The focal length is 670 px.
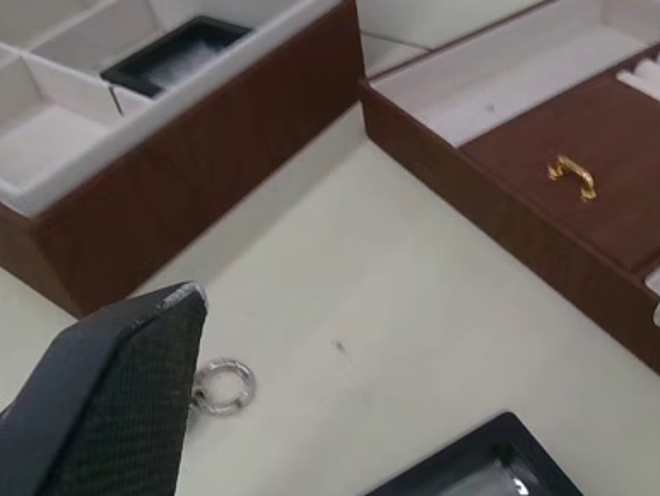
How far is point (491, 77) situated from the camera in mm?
305

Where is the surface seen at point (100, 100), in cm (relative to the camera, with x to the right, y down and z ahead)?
(-10.6, -6.8, 31.7)

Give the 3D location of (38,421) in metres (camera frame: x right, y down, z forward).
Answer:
(-0.027, 0.016, 0.064)

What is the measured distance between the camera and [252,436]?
0.204 meters

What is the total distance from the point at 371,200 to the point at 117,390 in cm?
20.8

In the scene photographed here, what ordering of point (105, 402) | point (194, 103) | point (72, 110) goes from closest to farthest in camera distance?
point (105, 402), point (194, 103), point (72, 110)

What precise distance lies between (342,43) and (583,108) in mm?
105

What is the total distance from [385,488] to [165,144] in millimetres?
137

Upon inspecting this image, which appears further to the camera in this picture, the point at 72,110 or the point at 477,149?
the point at 72,110

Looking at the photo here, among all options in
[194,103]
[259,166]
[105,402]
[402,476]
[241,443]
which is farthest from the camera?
[259,166]

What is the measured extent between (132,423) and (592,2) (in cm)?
31.9

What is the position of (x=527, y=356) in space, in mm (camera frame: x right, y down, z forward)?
(64, 35, 211)

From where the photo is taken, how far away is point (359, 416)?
0.204m

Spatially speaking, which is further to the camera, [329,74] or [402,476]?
[329,74]

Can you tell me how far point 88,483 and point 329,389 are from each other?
15.1 centimetres

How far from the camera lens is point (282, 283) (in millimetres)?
249

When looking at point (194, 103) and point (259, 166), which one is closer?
point (194, 103)

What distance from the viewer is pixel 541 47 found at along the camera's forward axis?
1.031 feet

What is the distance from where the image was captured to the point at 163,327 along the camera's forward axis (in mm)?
86

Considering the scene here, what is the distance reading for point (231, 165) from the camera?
10.41 inches

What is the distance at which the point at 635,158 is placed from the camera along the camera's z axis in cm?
22.9

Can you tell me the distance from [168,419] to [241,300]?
15.8cm

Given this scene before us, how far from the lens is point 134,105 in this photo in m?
0.303
